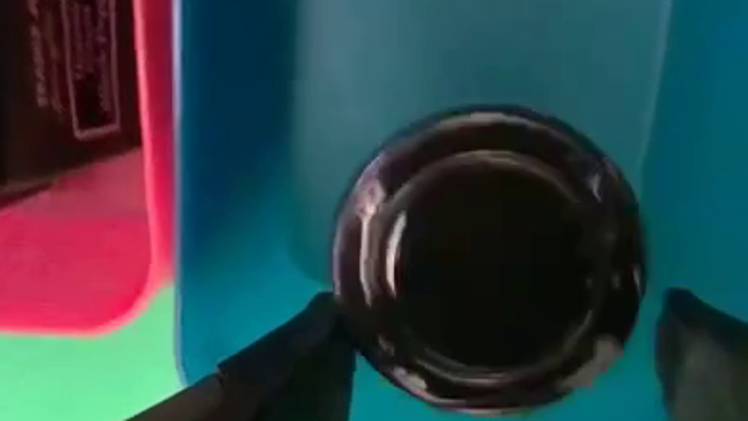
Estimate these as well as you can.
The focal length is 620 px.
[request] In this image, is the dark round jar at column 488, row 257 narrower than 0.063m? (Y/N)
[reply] Y
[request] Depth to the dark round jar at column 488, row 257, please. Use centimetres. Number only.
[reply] 8.8
